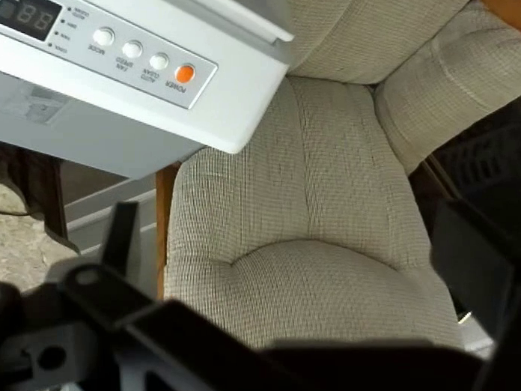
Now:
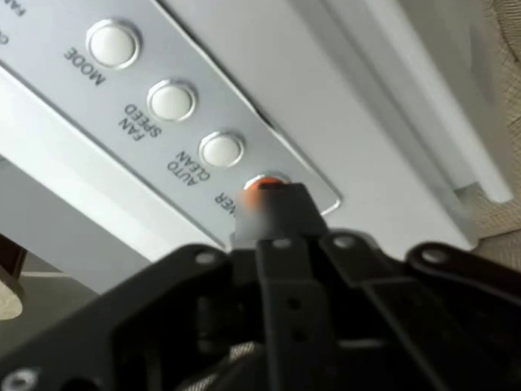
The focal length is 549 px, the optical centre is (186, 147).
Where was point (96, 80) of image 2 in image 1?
[101, 53]
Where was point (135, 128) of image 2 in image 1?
[123, 66]
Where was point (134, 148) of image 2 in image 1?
[125, 75]
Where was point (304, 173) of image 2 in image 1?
[196, 59]
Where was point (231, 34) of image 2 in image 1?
[144, 16]
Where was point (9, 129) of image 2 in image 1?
[76, 85]
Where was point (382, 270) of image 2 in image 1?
on the gripper
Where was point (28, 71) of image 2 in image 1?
[77, 59]
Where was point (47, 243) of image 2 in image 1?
[97, 154]
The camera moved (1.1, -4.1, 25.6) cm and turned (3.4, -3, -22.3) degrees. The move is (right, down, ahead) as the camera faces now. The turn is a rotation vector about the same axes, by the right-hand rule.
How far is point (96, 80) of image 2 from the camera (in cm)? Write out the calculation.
In image 1: (101, 53)
Lens distortion: small
With the camera's turn undone = (101, 53) rotated by (-3.4, 3, 22.3) degrees = (165, 67)
Shift in x = 165 − 96 = 69 px
Pixels from centre = 165 − 186 = -21 px
Depth = (focal length × move right − pixels from centre × move ahead) / shift = (549 × 1.1 − (-21) × 25.6) / 69 = (603.9 − (-537.6)) / 69 = 1141.5 / 69 = 16.5 cm
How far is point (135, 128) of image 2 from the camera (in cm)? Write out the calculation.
In image 1: (123, 66)
Lens distortion: small
With the camera's turn undone = (123, 66) rotated by (-3.4, 3, 22.3) degrees = (180, 86)
Shift in x = 180 − 135 = 45 px
Pixels from centre = 180 − 186 = -6 px
Depth = (focal length × move right − pixels from centre × move ahead) / shift = (549 × 1.1 − (-6) × 25.6) / 45 = (603.9 − (-153.6)) / 45 = 757.5 / 45 = 16.8 cm
